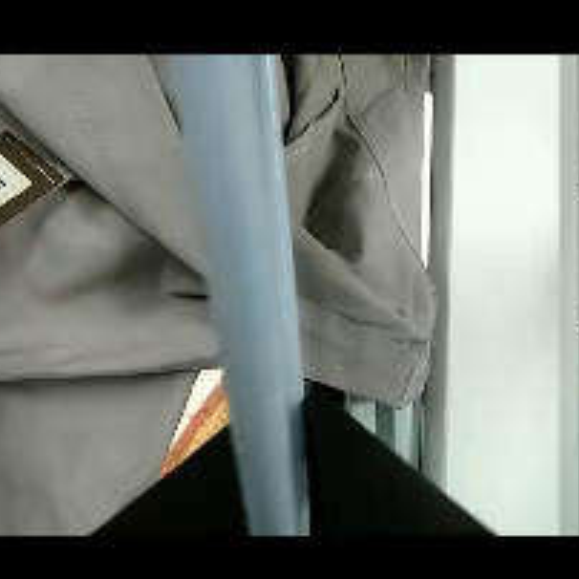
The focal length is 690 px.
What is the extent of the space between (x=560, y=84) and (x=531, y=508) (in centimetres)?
20.3

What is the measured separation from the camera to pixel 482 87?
32.5 cm

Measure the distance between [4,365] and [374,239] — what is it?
148 millimetres

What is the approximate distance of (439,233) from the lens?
0.31 metres

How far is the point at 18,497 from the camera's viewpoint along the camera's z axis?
0.23 m

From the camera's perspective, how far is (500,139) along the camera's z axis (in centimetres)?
32.5

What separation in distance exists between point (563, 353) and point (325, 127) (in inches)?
6.06

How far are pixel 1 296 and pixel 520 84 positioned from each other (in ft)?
0.83

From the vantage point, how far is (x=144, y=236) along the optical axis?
0.25 meters

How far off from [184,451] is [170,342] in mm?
41

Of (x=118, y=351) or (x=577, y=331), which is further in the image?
(x=577, y=331)

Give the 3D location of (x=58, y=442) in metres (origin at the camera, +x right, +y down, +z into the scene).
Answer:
(-0.079, 0.053, 0.234)

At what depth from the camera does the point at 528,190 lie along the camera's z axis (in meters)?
0.33

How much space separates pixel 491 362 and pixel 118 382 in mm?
165

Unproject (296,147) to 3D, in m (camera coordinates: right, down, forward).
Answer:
(0.003, -0.057, 0.280)

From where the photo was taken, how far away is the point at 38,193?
0.792 feet

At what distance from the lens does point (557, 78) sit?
1.119 feet

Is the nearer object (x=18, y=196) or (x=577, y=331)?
(x=18, y=196)

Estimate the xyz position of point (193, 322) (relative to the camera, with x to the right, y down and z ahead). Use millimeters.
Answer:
(-35, 12, 253)

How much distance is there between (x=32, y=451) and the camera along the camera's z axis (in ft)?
0.76

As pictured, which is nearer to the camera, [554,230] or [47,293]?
[47,293]
